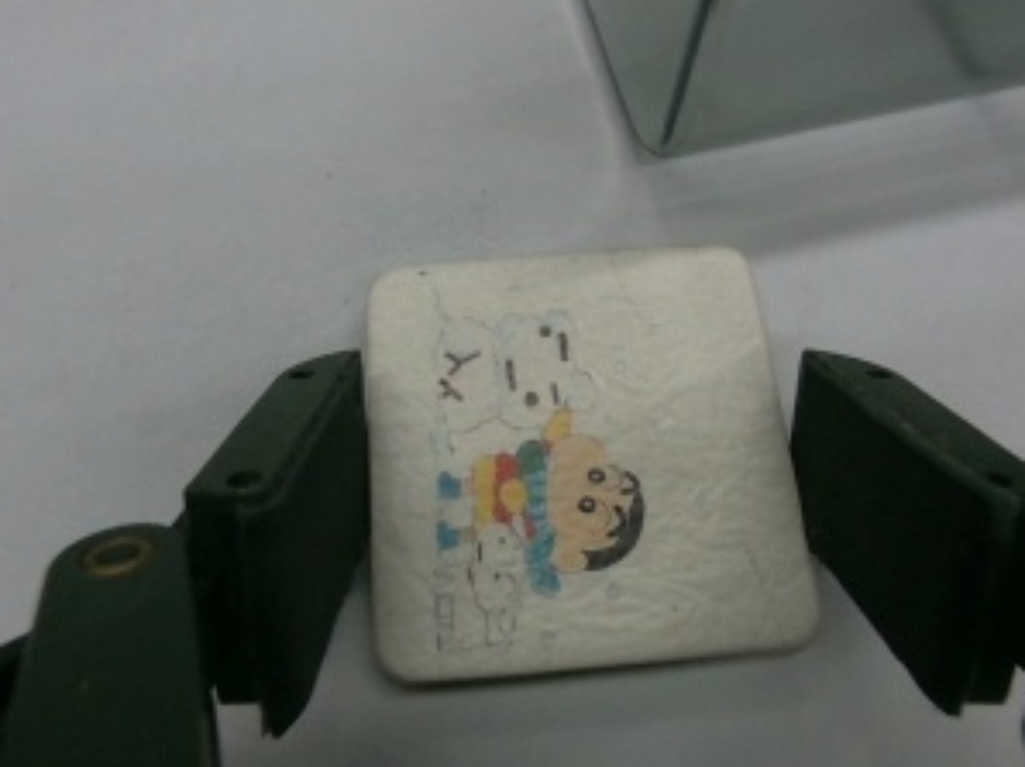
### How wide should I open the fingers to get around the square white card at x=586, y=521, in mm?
That'd be about 50 mm.

